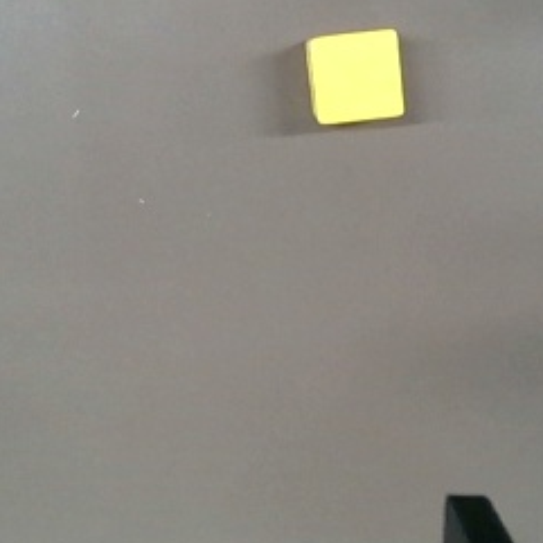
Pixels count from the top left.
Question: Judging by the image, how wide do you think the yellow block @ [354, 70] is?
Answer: 0.051 m

